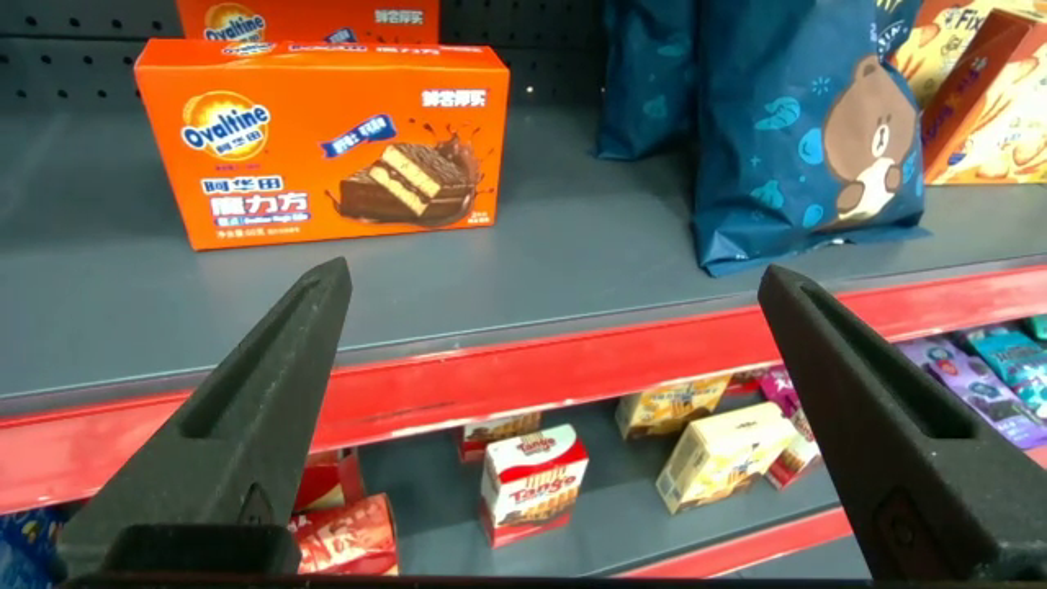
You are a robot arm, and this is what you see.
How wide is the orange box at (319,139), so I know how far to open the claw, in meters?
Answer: Edge to edge, the orange box at (319,139) spans 0.106 meters.
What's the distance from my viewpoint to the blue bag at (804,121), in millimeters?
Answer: From where the picture was taken, the blue bag at (804,121) is about 311 millimeters away.
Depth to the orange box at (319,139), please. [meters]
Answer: The z-distance from the camera to the orange box at (319,139) is 0.282 meters.
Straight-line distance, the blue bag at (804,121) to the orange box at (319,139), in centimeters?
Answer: Between the blue bag at (804,121) and the orange box at (319,139), the distance is 27.3 centimeters.
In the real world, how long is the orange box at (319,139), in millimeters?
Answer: The real-world length of the orange box at (319,139) comes to approximately 175 millimeters.
